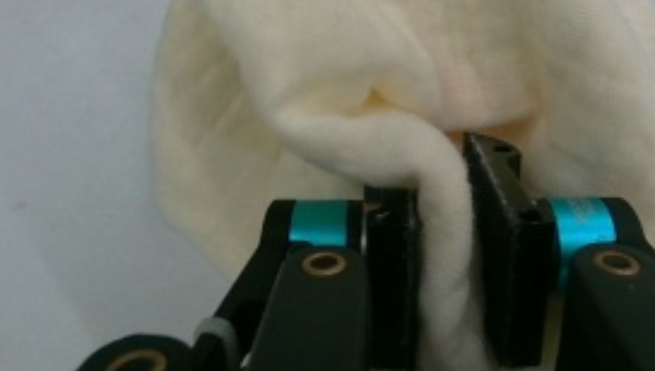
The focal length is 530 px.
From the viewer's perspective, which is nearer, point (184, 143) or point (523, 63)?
point (523, 63)

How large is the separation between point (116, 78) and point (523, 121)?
11.1cm

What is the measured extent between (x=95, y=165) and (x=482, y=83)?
98 mm

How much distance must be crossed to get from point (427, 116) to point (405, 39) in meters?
0.015

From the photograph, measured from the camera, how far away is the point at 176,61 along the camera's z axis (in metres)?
0.121

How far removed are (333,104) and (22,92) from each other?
4.18 inches

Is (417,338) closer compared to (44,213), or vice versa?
(417,338)

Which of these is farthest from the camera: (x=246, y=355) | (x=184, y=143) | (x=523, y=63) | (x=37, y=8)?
(x=37, y=8)

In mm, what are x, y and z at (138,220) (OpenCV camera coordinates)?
(-44, 8, 129)

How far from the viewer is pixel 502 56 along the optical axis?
0.303 ft

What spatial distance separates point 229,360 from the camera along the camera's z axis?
65mm

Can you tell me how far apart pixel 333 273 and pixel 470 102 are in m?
0.046

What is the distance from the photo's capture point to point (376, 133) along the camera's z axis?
0.284 feet

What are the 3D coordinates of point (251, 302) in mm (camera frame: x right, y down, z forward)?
(-10, 16, 72)

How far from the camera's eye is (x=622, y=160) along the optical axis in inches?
3.38

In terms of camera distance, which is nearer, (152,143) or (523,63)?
(523,63)

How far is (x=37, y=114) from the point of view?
0.148 m

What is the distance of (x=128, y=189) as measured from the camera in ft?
0.437

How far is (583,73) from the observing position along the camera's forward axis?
0.085 metres

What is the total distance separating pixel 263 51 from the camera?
0.086 m

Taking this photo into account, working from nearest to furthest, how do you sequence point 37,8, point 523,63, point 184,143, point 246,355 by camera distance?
point 246,355 → point 523,63 → point 184,143 → point 37,8

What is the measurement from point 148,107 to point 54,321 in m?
0.056

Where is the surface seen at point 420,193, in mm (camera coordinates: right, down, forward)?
(16, 1, 86)
